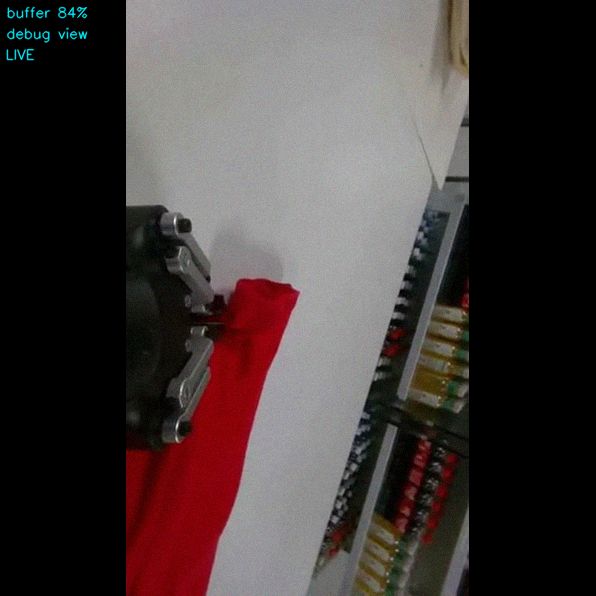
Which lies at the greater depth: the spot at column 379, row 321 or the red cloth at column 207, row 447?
I think the spot at column 379, row 321.

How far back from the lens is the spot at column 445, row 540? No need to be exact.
It's roughly 56in from the lens.

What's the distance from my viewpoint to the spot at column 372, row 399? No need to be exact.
Its depth is about 50in.

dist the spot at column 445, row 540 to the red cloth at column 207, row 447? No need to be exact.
69in or so.

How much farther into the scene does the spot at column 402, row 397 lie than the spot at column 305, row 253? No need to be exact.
39in.

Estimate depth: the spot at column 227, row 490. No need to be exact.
Estimated at 11in.

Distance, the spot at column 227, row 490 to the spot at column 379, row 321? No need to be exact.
Somewhere around 14in.

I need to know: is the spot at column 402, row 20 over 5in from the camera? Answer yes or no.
yes

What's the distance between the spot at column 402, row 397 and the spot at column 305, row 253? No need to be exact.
Around 46in.

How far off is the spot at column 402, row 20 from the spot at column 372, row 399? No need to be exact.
The distance is about 48in.

